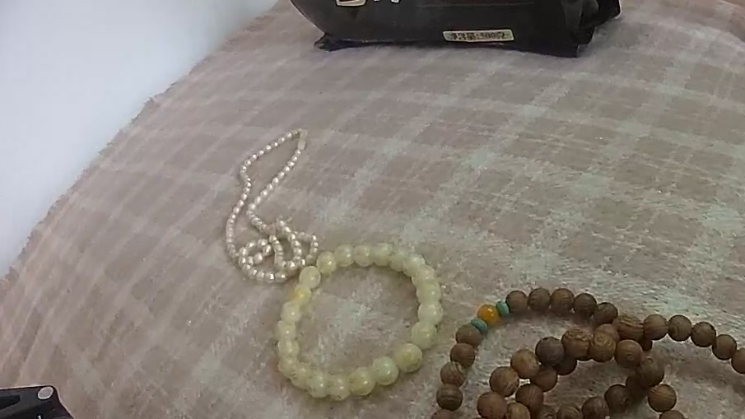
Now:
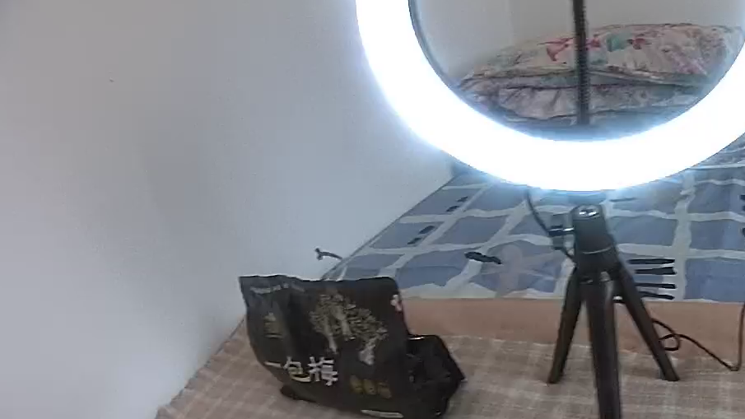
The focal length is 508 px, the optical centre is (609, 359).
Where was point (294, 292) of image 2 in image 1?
out of view
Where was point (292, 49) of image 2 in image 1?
out of view
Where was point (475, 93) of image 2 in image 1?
out of view
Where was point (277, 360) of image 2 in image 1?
out of view
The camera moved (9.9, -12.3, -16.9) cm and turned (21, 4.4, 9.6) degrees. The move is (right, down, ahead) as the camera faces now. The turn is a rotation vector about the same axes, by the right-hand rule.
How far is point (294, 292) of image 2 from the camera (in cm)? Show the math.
Match in image 1: out of view, so can't triangulate
Depth by eye ≈ 40.9 cm
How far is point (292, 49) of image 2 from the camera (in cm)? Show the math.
Match in image 1: out of view, so can't triangulate
Depth by eye ≈ 59.6 cm
